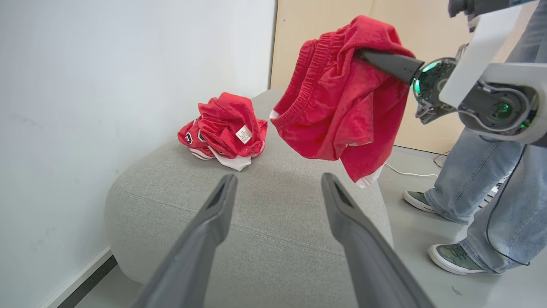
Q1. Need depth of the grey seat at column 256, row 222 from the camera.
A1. 0.339 m

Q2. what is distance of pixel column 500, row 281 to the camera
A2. 0.655 m

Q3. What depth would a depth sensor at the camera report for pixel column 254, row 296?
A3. 0.346 m

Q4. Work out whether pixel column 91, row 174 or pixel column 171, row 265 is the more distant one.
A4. pixel column 91, row 174

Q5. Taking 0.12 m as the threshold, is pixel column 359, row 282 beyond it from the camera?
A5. no

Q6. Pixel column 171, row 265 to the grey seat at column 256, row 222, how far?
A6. 0.284 m

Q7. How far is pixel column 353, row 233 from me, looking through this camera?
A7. 0.073 m

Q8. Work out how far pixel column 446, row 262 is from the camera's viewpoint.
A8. 0.668 m

